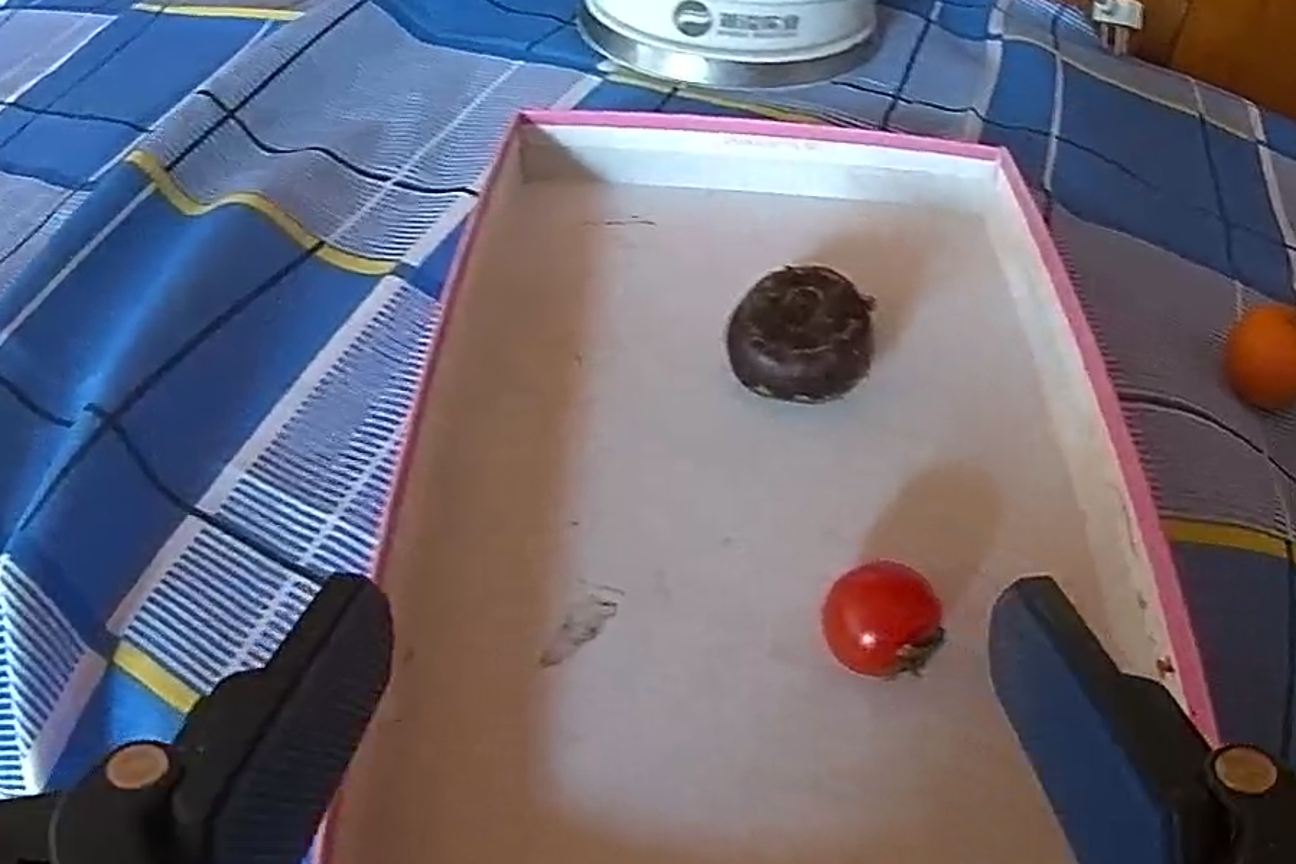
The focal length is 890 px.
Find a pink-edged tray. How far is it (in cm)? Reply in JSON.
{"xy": [642, 861], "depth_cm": 16.7}
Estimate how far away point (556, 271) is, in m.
0.30
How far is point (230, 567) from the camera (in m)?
0.21
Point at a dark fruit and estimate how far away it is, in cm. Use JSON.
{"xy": [804, 328], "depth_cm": 25.2}
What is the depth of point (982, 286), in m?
0.30
